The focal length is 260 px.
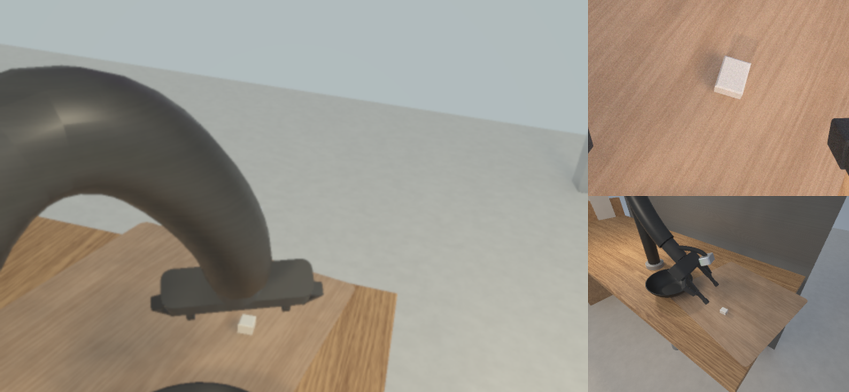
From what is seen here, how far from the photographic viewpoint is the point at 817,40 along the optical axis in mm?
203

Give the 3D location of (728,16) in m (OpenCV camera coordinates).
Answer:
(0.009, -0.067, 0.204)

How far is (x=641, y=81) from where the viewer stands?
0.610ft

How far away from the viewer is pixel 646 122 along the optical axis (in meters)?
0.179

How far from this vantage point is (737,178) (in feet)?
0.567

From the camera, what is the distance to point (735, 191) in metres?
0.171

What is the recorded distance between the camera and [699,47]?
195 millimetres

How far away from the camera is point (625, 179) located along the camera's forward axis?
16.9cm

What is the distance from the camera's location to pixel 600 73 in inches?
7.32

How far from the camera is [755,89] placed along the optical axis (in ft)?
0.620

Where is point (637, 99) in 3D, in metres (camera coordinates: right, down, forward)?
(-0.056, 0.000, 0.183)
